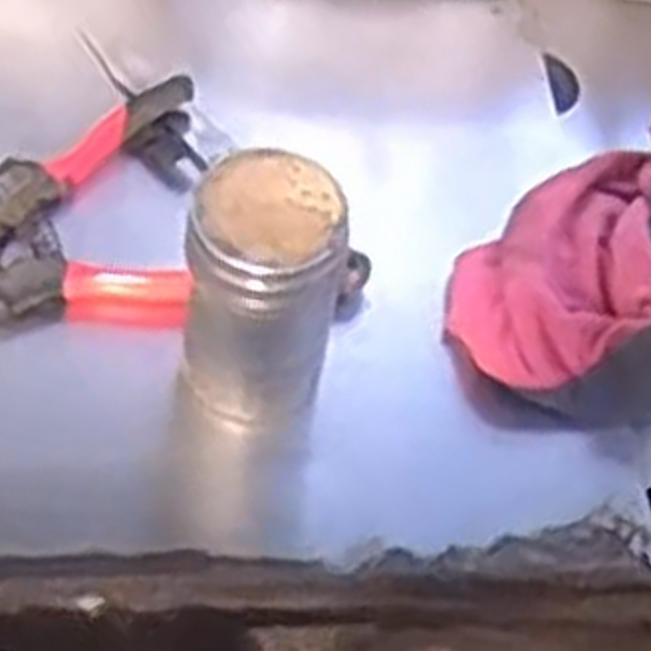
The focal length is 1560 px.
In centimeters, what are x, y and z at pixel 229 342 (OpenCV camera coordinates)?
(-4.0, 0.7, 65.4)

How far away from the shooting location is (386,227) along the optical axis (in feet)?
2.650

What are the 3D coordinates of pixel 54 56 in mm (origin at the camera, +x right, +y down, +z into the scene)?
(-140, -138, 807)

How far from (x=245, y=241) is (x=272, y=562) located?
146 millimetres

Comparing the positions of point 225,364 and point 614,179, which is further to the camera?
point 614,179

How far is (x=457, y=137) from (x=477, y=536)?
0.873ft

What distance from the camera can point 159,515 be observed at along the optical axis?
2.265 ft

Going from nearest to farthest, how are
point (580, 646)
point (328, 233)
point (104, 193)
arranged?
point (328, 233) → point (580, 646) → point (104, 193)

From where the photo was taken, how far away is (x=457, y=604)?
631 millimetres

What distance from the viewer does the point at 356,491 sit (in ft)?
2.219

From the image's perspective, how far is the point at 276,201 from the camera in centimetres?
61.5

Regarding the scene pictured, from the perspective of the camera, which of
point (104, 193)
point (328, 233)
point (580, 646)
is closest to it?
point (328, 233)

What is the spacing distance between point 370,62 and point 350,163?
0.069 metres

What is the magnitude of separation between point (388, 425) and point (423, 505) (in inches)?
1.62

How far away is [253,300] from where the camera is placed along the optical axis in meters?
0.616

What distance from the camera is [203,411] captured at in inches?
27.39

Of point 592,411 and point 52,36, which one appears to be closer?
point 592,411

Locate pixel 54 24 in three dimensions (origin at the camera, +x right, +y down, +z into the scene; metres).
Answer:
(-0.140, -0.155, 0.811)

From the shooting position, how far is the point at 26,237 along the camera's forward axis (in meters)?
0.723

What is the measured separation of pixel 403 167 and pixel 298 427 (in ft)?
0.647

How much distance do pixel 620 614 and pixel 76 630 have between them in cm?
22.5

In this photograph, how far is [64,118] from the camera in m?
0.784
